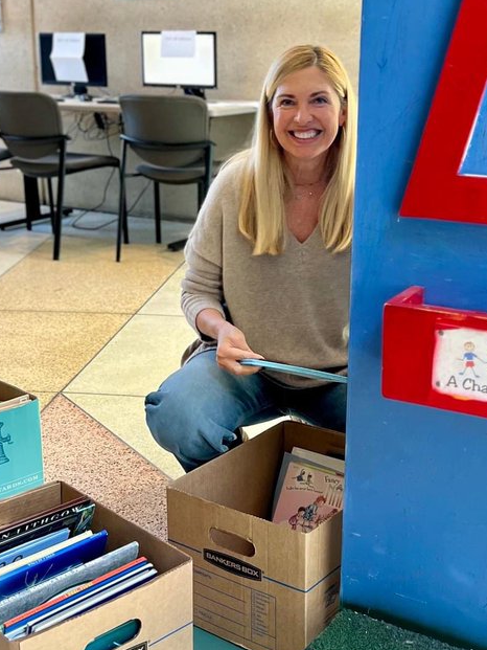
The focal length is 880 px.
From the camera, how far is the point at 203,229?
1965 mm

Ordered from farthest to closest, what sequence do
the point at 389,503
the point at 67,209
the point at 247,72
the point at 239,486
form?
the point at 67,209 → the point at 247,72 → the point at 239,486 → the point at 389,503

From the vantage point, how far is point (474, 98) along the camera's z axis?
1137mm

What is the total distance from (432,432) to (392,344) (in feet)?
0.66

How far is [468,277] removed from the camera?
4.04ft

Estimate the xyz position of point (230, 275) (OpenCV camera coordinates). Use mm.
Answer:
(-28, -108, 1936)

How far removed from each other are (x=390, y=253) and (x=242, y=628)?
748 millimetres

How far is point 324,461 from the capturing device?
180 centimetres

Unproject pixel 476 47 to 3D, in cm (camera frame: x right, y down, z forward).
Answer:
(30, -36, 112)

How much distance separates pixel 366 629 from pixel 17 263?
3733mm

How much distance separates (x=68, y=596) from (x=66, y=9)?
5229 mm

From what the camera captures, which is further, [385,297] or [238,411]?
[238,411]

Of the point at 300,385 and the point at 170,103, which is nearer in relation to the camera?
the point at 300,385

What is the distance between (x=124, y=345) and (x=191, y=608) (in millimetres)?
2061

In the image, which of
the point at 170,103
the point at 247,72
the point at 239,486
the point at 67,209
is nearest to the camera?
the point at 239,486

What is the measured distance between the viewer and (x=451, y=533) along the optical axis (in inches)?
53.7

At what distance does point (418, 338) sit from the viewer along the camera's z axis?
1.20m

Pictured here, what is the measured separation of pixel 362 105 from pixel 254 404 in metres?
0.86

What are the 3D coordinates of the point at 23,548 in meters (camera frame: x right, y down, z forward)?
(-0.37, 0.38, 1.52)

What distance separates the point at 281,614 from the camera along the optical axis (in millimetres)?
1532

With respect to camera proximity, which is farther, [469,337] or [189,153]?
[189,153]

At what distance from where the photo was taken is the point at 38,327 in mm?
3649

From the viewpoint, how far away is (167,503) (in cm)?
163
